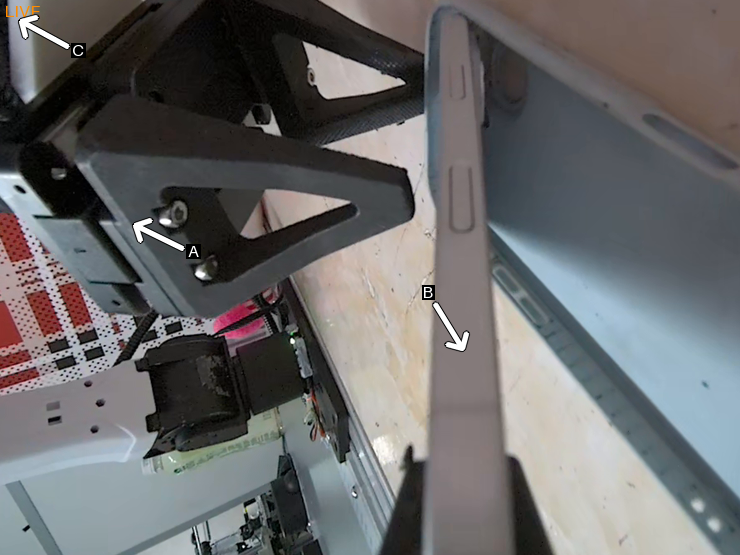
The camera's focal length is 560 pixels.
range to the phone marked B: 72 millimetres.
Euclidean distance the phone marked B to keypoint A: 114 millimetres.
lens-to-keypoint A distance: 158 millimetres.
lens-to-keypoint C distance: 151 millimetres.
